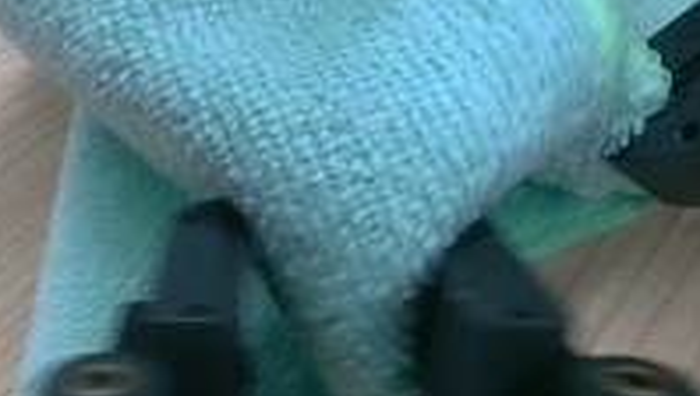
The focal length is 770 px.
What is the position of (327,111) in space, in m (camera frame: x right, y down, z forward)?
(-0.003, -0.010, 0.090)

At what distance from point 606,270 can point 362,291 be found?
0.07 meters

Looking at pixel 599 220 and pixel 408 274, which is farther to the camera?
pixel 599 220

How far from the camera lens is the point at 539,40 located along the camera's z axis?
9.3 centimetres

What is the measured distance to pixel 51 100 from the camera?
15.4cm

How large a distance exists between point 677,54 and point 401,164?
47mm

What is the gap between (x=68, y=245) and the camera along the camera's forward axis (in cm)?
12.6

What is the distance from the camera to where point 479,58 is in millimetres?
92

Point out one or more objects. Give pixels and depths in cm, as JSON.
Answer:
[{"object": "cloth", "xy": [323, 33], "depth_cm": 9.5}]

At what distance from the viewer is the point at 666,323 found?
0.14 m

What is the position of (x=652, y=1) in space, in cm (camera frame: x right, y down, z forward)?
(6.2, -4.0, 17.0)

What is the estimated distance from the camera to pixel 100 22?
0.10 meters

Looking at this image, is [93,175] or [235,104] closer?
[235,104]

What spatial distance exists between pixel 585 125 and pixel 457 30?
22 millimetres

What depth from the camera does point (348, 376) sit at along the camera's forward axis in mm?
94

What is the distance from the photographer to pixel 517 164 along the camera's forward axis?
3.72 inches
